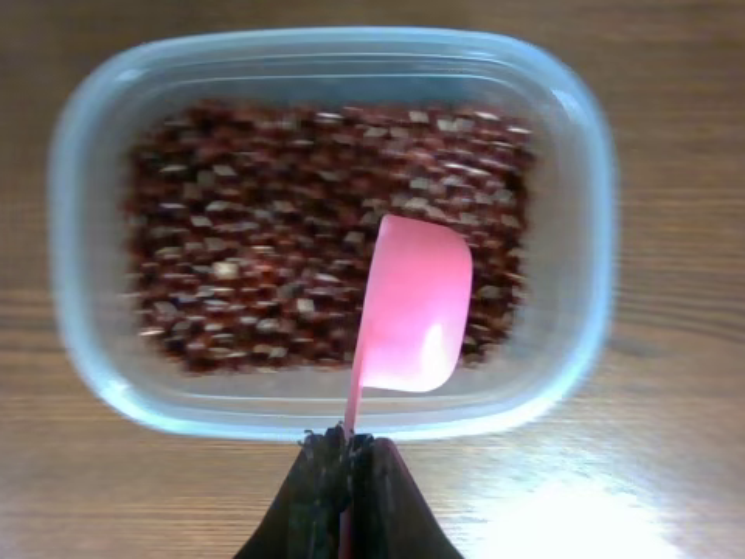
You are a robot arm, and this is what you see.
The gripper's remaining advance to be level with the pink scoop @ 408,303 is 0.028 m.
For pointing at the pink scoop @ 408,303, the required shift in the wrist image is up.
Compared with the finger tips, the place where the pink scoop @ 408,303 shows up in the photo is higher.
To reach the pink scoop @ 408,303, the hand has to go right.
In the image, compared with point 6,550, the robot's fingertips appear higher.
